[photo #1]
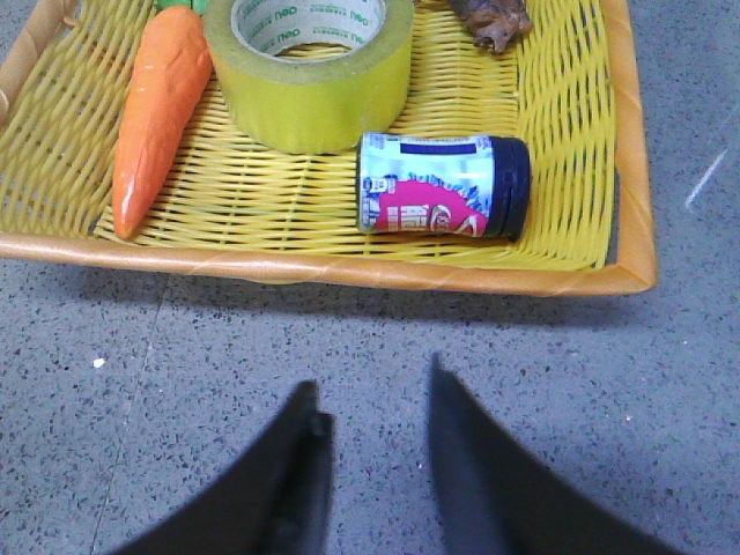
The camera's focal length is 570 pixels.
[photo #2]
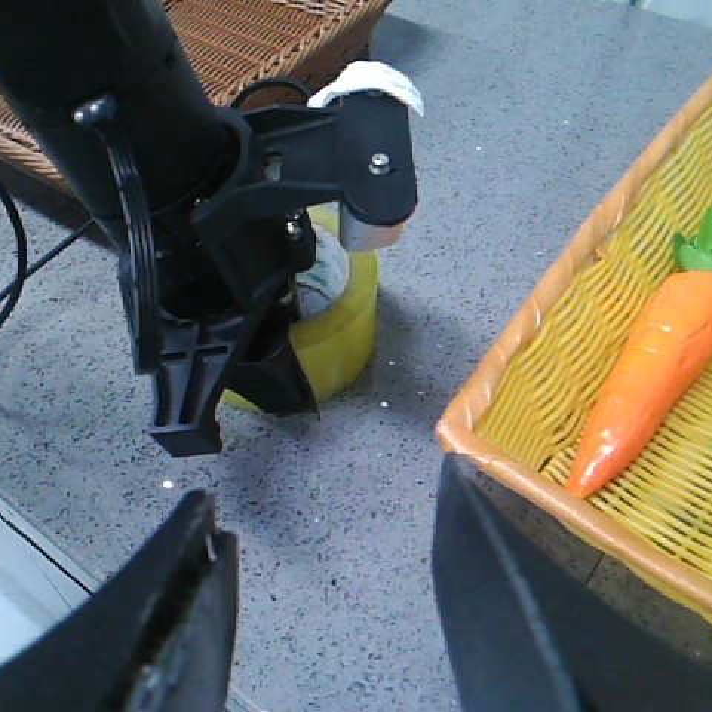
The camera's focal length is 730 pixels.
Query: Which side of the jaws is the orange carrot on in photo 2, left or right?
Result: right
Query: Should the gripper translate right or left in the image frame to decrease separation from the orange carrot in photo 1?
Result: left
